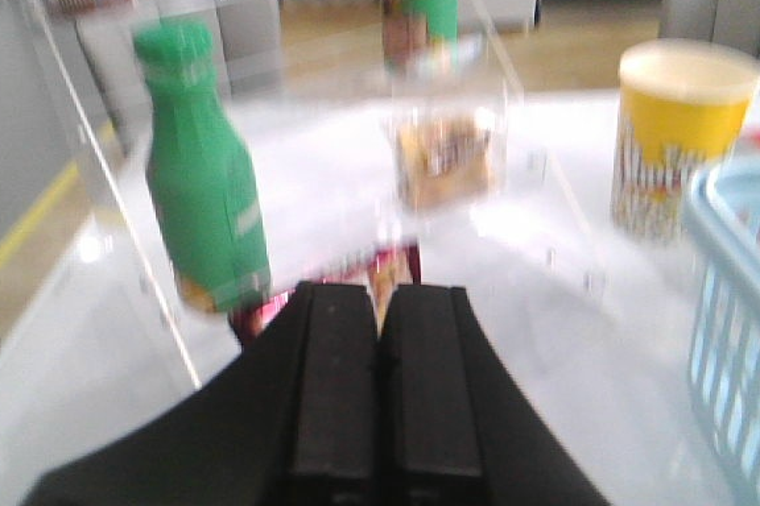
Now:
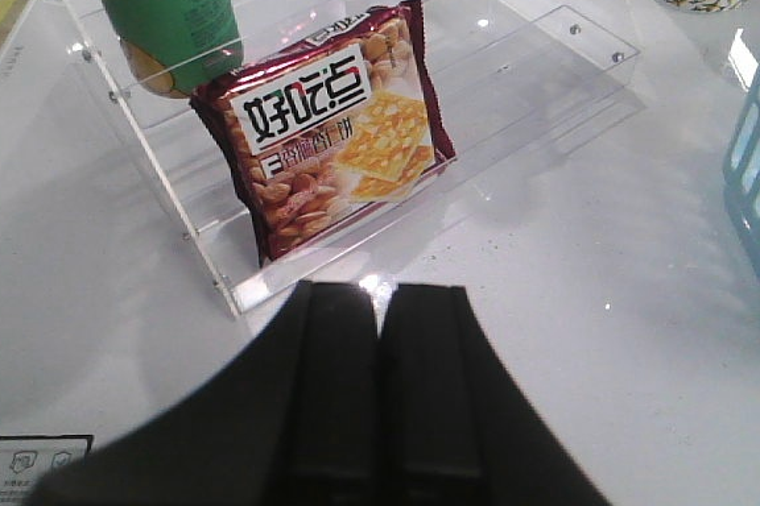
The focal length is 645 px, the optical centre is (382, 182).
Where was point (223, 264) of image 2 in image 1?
hidden
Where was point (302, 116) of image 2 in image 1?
hidden
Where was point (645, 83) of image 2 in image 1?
[615, 306]
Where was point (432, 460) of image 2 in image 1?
on the gripper
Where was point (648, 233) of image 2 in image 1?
[626, 444]
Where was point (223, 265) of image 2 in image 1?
hidden
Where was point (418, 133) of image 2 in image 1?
hidden
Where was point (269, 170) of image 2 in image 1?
hidden
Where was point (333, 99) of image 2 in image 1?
hidden
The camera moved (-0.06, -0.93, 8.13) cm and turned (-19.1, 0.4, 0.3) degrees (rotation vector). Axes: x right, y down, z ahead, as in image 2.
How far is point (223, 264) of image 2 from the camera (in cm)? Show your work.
Match in image 1: hidden, so can't triangulate
Depth by eye: about 41.7 cm
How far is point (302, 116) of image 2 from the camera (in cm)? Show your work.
Match in image 1: hidden, so can't triangulate
Depth by eye: about 35.8 cm
